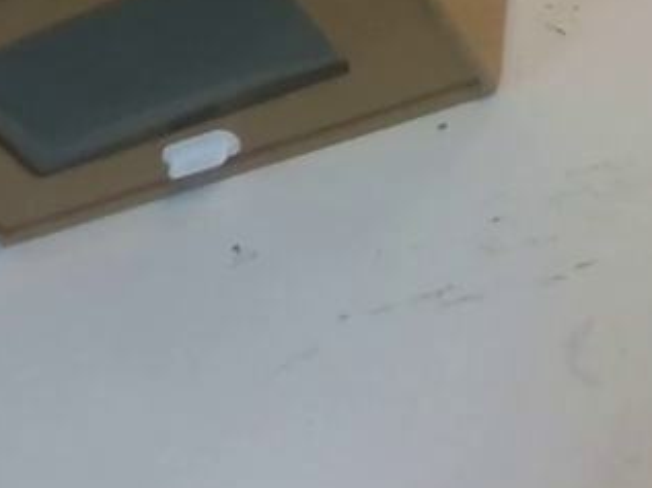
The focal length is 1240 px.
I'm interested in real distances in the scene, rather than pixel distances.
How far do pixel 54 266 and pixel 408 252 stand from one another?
209 millimetres

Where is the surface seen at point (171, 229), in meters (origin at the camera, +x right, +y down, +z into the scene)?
(-0.070, -0.007, 0.562)

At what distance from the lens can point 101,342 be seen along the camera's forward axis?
538 millimetres

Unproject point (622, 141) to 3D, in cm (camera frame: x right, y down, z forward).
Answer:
(10.5, -3.6, 43.7)

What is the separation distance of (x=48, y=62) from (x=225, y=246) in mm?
110

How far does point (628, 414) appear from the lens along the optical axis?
1.213 feet

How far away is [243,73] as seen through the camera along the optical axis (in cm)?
51.2

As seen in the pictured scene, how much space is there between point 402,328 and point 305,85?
0.122m

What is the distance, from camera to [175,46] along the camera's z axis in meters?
0.508

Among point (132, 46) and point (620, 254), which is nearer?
point (620, 254)

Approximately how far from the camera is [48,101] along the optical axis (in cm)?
55.4

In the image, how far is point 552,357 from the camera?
39.8 centimetres

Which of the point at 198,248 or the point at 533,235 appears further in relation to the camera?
the point at 198,248

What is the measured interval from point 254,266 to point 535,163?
127 millimetres

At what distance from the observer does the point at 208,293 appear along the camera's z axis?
51.7 cm

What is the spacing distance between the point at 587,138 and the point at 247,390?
0.509ft

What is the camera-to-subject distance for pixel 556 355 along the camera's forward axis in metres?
0.397

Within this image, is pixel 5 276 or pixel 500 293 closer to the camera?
pixel 500 293

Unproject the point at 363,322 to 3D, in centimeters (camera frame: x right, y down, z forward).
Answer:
(1.3, 2.8, 45.5)

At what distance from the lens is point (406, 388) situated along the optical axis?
42.4cm

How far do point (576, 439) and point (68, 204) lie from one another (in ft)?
1.057
